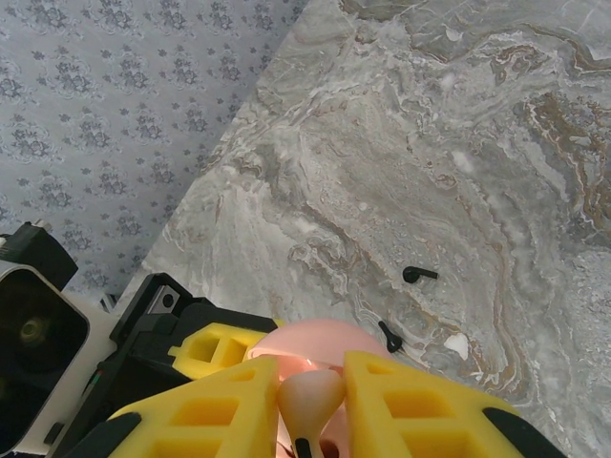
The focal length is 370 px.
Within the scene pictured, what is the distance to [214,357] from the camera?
0.422ft

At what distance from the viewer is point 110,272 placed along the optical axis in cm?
68.9

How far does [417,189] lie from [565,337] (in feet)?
0.610

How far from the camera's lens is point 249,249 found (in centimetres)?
50.9

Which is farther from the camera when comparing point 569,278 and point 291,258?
point 291,258

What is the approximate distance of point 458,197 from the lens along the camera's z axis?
36.0 centimetres

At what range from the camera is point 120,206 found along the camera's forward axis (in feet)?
2.149

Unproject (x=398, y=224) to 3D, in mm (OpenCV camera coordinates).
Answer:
(95, -4, 388)

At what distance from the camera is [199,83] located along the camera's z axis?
2.158 feet

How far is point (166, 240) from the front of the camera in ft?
2.116

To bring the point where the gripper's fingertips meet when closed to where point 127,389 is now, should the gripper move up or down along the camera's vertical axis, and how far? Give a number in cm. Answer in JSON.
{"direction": "down", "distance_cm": 2.3}

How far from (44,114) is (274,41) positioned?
41.3cm

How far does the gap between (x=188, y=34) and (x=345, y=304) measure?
1.704 feet

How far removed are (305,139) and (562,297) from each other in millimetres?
363

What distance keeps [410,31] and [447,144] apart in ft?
0.640

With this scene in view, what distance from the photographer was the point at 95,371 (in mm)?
134

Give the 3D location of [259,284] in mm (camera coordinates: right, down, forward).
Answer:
(-61, 71, 474)

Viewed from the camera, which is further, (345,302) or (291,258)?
(291,258)

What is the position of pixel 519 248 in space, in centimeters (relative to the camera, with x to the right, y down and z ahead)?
(17.8, 1.7, 31.1)

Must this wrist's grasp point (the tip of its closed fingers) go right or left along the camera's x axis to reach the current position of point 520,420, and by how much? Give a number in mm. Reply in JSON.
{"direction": "right", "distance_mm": 33}

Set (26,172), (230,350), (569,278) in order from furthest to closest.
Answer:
(26,172), (569,278), (230,350)

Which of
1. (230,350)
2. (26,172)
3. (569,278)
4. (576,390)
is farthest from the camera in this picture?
(26,172)

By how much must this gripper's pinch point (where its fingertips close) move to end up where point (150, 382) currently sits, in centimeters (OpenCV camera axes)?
(-6.1, 2.3, 4.7)

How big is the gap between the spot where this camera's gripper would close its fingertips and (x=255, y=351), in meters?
0.019

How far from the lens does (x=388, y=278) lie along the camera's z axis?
37.3 centimetres

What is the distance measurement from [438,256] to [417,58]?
26.1 centimetres
